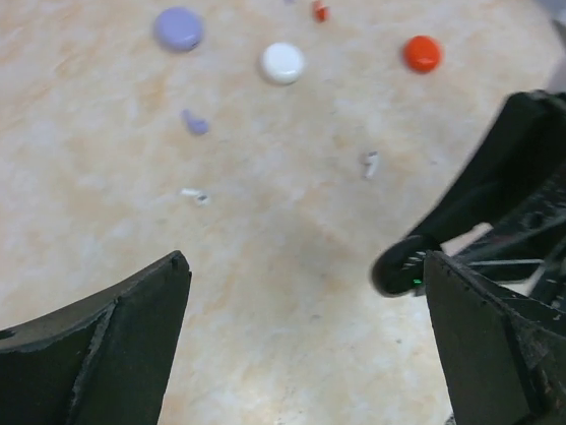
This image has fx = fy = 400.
point (358,266) camera range (cm): 41.2
point (357,420) camera range (cm): 36.8
point (292,34) camera range (cm): 48.3
point (289,389) camera range (cm): 36.6
point (128,302) camera range (cm): 10.2
point (423,211) camera range (cm): 44.4
range point (358,266) to point (357,420) (cm): 14.6
